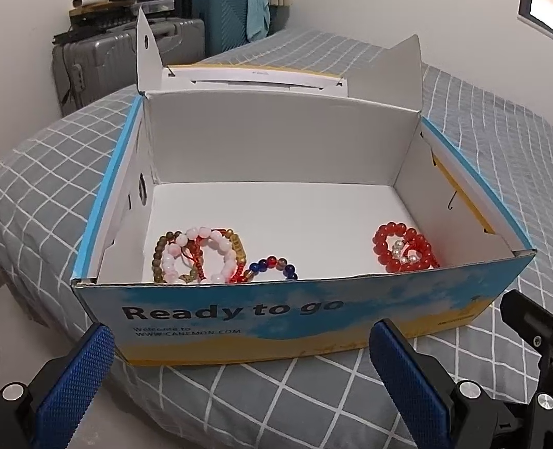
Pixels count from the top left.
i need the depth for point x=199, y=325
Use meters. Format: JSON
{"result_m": 0.170}
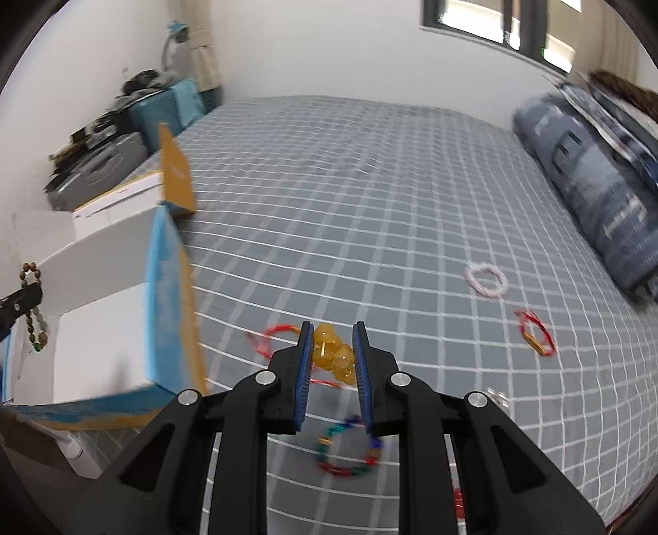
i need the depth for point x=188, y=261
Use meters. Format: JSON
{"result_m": 0.329}
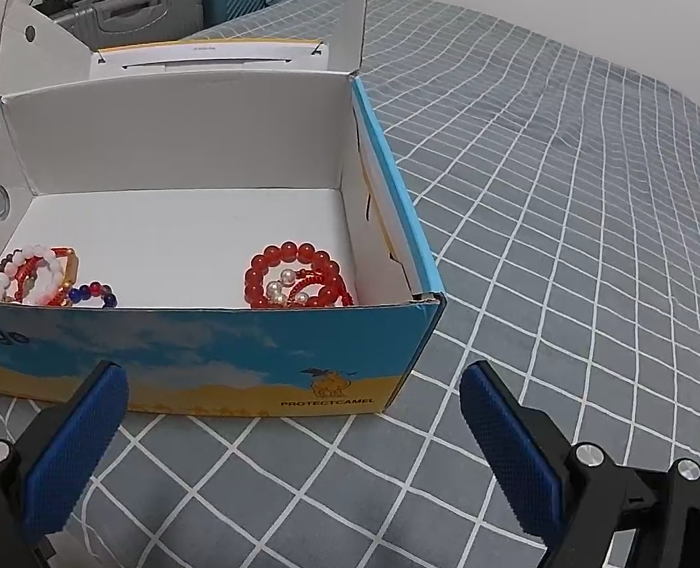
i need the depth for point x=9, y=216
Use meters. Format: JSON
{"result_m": 0.286}
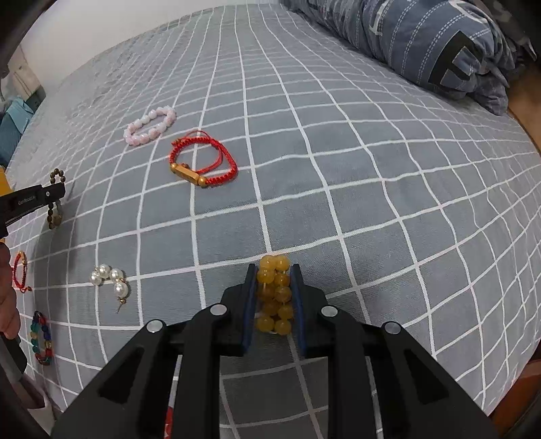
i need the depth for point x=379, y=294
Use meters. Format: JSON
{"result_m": 0.113}
